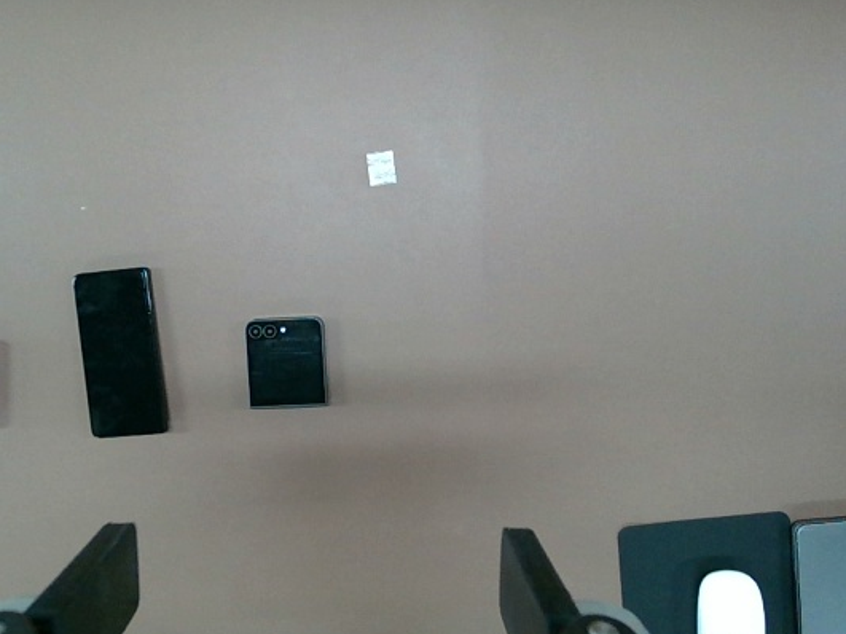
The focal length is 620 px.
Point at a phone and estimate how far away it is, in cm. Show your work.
Location: (117, 313)
Endpoints: (111, 271), (131, 434)
Apparent span = √((131 - 111)² + (434 - 271)²) = 164 px
Real span ≈ 15.4 cm
Depth = focal length · real span / apparent span = 620 · 15.4 / 164 = 58.2 cm
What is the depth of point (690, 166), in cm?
55.2
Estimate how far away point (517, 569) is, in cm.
13.0
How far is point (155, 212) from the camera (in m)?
0.572
